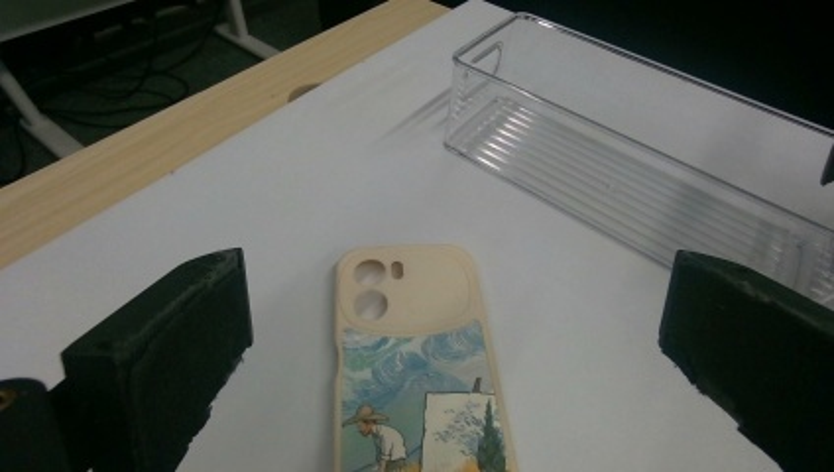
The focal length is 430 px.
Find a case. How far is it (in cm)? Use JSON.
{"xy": [417, 362], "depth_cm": 21.9}
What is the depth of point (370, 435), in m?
0.195
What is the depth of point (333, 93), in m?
0.367
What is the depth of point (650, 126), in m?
0.369
